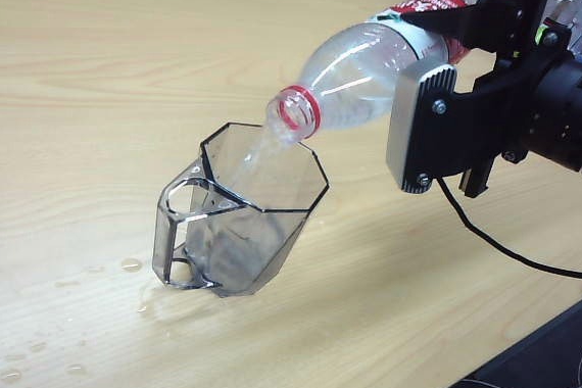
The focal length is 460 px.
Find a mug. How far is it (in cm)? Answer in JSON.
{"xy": [244, 222], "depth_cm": 26.8}
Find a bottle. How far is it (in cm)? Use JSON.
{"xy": [361, 63], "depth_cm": 29.2}
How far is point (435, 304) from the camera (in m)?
0.413
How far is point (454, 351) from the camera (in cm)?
38.5
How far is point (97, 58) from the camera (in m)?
0.463
